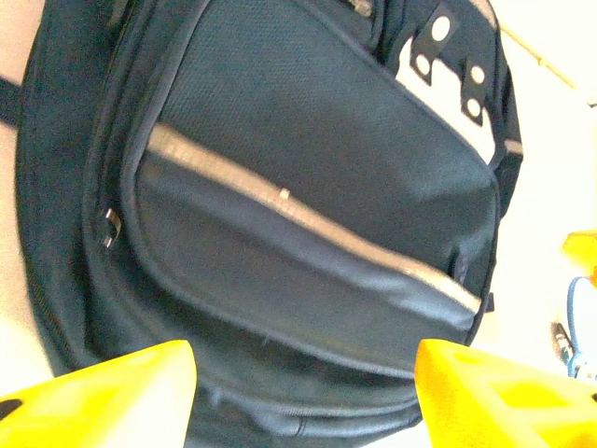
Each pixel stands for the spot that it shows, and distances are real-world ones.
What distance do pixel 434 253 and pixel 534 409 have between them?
0.175 meters

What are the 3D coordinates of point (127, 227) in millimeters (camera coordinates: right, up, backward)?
(-62, -2, -132)

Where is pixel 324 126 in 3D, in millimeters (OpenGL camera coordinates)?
(12, 48, -185)

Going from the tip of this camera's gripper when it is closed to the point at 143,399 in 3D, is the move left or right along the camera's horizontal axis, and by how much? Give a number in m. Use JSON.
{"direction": "left", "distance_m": 0.030}

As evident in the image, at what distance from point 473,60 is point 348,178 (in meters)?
0.202

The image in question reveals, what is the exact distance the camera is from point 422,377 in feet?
0.294

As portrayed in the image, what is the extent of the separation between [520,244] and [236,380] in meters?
0.483

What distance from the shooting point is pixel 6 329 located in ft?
0.658

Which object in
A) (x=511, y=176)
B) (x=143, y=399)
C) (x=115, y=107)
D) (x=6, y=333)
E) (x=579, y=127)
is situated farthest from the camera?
(x=579, y=127)

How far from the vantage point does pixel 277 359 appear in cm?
17.0

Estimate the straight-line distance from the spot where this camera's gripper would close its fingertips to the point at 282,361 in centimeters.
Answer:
8.4

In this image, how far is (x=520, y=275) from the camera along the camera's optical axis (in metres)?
0.500

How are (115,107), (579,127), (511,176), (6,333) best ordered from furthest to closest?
1. (579,127)
2. (511,176)
3. (6,333)
4. (115,107)

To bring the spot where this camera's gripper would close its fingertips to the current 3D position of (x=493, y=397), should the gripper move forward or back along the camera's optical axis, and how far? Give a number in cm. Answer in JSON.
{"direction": "back", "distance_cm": 3.0}

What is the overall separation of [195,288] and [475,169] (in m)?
0.215

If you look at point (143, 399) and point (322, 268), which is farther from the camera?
point (322, 268)

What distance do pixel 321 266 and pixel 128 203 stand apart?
8.8 cm

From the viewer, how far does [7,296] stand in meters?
0.202

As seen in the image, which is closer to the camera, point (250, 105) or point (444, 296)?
point (250, 105)

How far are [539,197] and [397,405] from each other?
0.476 meters

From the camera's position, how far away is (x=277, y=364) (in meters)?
0.170

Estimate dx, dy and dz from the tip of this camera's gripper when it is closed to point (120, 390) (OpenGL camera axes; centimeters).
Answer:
(-3.6, 0.2, 2.4)

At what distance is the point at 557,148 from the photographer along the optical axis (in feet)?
1.983

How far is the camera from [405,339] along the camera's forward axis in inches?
8.11

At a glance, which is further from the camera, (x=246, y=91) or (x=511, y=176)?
(x=511, y=176)

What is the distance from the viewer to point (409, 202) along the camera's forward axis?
0.222 metres

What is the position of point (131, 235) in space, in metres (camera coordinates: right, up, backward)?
(-0.061, -0.005, -0.132)
